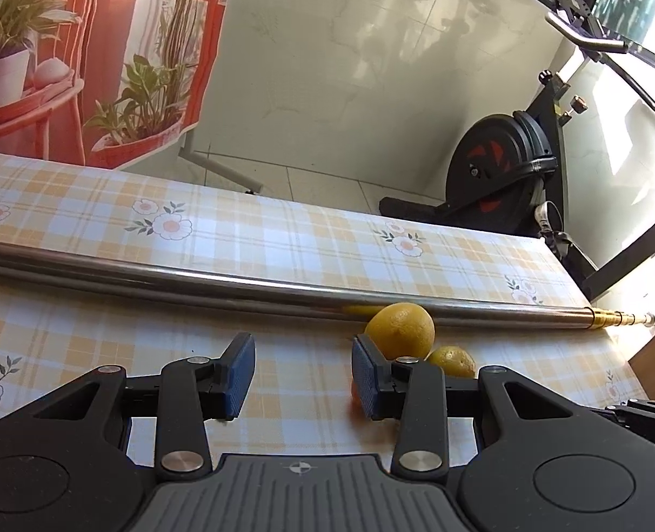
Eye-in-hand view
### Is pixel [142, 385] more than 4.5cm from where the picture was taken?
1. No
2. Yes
2. Yes

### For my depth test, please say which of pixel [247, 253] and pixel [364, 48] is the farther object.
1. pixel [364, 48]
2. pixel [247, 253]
1. pixel [364, 48]

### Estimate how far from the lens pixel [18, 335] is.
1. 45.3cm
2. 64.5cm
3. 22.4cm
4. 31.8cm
3. 22.4cm

